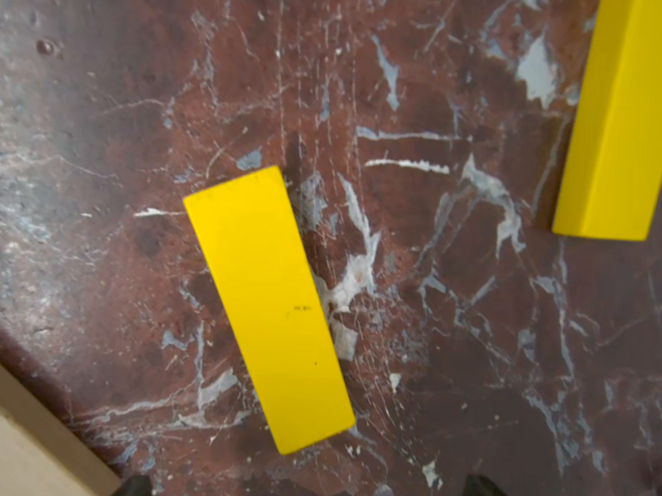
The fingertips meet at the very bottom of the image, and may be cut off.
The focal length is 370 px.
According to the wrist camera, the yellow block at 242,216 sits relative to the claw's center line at 2 inches up.
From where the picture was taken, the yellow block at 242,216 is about 4 inches away.
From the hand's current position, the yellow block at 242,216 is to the left.
